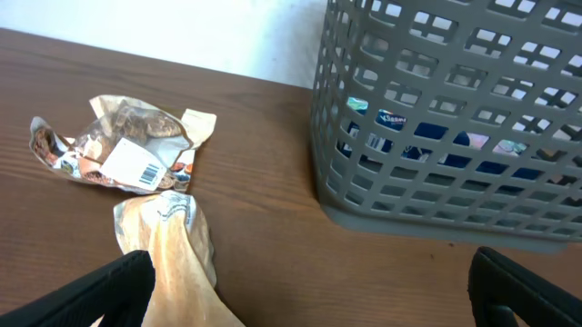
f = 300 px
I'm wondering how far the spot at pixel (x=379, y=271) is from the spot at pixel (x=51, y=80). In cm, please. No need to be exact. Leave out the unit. 51
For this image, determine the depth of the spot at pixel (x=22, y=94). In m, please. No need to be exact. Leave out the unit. 0.38
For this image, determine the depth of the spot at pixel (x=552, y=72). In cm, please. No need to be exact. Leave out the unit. 19
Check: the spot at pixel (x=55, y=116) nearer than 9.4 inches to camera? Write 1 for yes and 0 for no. 0
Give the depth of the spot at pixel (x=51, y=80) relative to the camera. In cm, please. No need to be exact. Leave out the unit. 42
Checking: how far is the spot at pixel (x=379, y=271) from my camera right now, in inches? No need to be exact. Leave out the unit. 11
